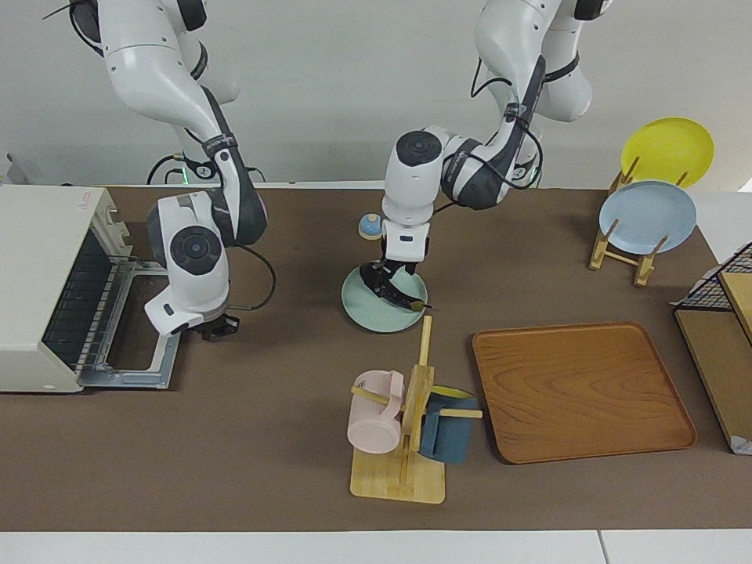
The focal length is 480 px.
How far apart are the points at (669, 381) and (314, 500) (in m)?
0.716
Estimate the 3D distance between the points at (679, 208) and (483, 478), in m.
0.707
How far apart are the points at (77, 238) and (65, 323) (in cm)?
20.6
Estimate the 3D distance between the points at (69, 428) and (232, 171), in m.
0.558
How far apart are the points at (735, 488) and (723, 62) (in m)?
1.531
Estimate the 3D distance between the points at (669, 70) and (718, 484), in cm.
146.0
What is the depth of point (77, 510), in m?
0.795
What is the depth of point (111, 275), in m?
1.028
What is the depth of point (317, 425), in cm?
88.6
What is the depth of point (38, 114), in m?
1.734
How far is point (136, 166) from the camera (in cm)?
193.6
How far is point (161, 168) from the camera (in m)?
1.464
